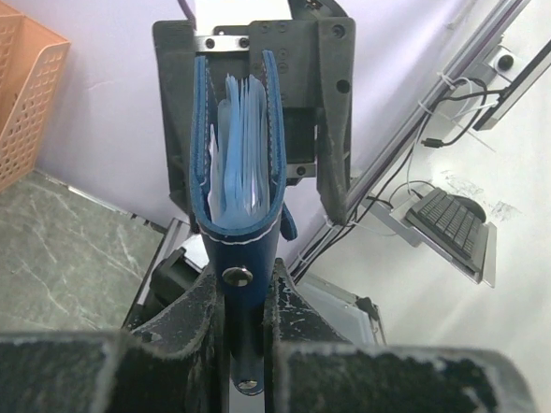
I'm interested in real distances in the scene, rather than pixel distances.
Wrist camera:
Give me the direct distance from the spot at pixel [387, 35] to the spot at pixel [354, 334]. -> 25.0 in
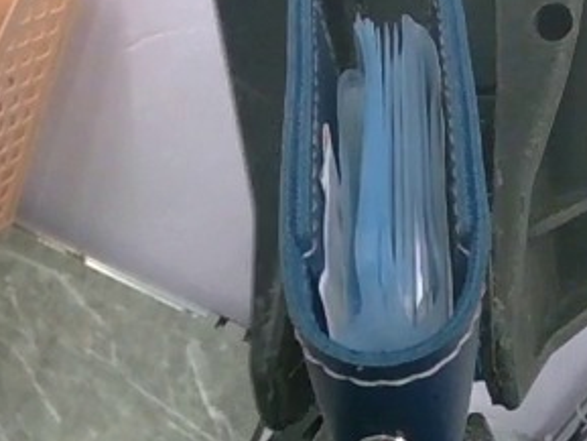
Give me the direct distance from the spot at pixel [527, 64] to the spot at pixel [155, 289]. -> 28.9 in
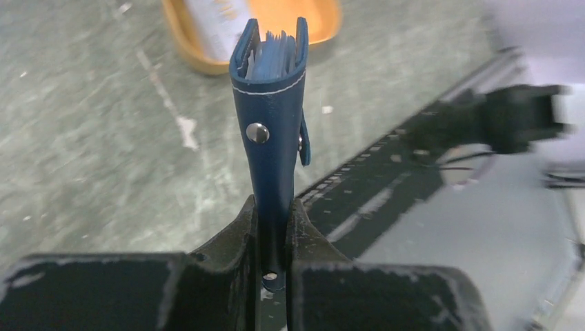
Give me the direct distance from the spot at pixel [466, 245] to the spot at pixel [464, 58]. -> 13.0 in
